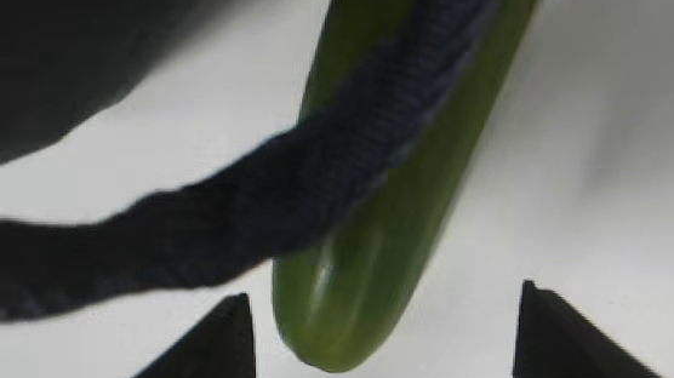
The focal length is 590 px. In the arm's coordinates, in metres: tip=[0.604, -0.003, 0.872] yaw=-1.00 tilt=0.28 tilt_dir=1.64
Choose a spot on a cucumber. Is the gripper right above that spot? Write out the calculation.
Cucumber: at (343, 292)
Spot straight below the gripper: (422, 252)
Gap right in the image ≈ -0.020 m
Gap up in the image ≈ -0.010 m
Image right, in the arm's axes = (cos(yaw), sin(yaw)) = (cos(-1.00), sin(-1.00)) = (0.540, -0.841)
Image up, in the arm's axes = (-sin(yaw), cos(yaw)) = (0.841, 0.540)
Move = gap right * image right + gap up * image up = -0.020 * (0.540, -0.841) + (-0.010) * (0.841, 0.540) = (-0.019, 0.011) m
New position = tip + move = (0.604, -0.003) + (-0.019, 0.011) = (0.585, 0.008) m
Distance to move = sqrt((-0.019)^2 + 0.011^2) = 0.022 m
Lined up (within 0.02 m)? 0.022 >= 0.02, so no
